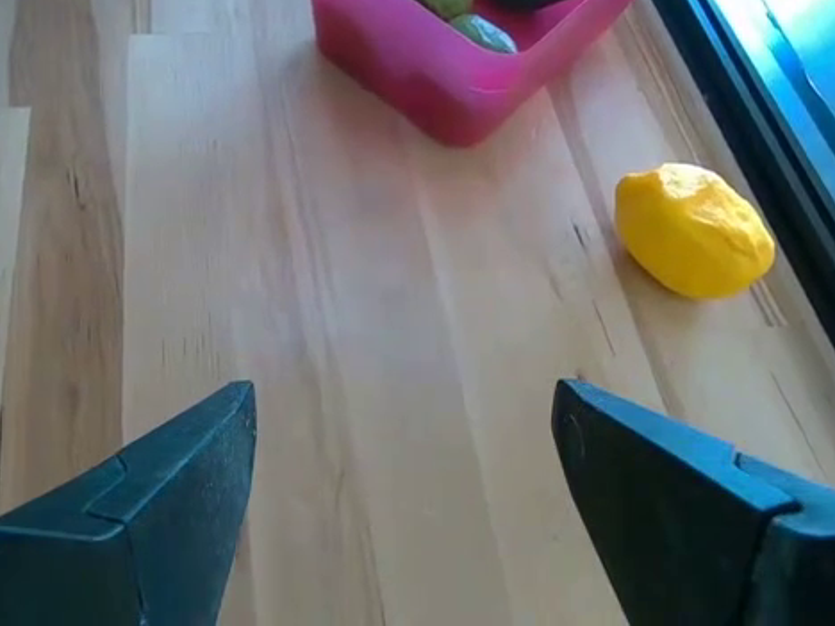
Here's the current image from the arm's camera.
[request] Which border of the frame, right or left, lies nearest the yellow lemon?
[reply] right
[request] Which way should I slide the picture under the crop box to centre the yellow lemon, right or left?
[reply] left
